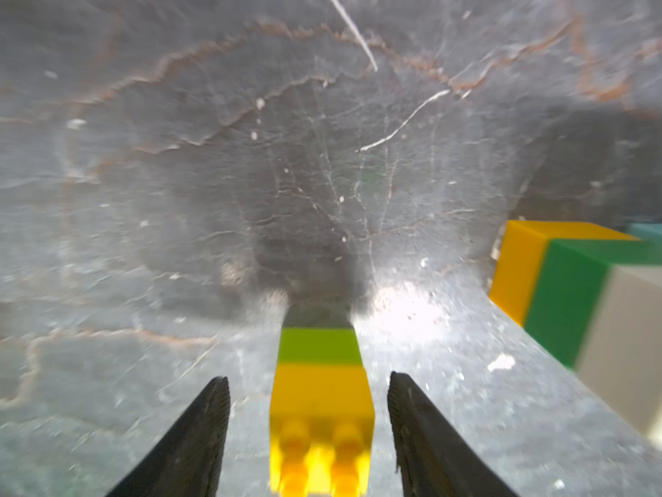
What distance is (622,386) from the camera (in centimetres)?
7.2

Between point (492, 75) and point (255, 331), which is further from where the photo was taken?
point (255, 331)

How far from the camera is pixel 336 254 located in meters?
0.109

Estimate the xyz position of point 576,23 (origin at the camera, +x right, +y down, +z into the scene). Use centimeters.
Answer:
(7.6, -6.5, 9.0)

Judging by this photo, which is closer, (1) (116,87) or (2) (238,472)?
(1) (116,87)

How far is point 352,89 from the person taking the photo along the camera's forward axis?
9.0 centimetres

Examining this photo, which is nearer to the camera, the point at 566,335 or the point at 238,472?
the point at 566,335

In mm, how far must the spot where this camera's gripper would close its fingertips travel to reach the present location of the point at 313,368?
8

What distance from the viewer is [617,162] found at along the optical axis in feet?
0.350

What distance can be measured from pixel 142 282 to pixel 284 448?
0.258ft

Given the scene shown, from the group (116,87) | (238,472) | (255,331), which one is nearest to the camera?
(116,87)

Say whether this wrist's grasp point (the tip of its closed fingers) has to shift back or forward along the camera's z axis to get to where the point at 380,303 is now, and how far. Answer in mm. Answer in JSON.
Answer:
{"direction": "forward", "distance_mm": 21}

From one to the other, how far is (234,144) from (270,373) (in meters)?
0.093

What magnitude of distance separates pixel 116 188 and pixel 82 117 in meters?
0.023

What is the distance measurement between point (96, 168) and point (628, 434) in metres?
0.265

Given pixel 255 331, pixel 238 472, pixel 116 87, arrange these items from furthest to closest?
pixel 238 472, pixel 255 331, pixel 116 87

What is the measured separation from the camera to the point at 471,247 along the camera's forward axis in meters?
0.113

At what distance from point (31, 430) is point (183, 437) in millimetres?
133

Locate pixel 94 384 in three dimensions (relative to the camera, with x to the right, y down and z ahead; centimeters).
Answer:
(-10.9, 5.8, 12.1)

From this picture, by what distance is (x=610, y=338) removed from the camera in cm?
7.4

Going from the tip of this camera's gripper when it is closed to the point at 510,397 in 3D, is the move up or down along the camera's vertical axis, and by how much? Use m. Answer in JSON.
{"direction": "down", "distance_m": 0.019}

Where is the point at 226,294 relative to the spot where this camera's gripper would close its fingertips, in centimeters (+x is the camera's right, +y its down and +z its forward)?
(-3.5, -2.9, 1.4)

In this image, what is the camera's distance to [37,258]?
0.099m

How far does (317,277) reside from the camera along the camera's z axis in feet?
0.367

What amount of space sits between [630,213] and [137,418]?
0.224 metres

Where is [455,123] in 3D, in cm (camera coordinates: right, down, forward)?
(4.2, -4.0, 9.7)

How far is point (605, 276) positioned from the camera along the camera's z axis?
0.075 meters
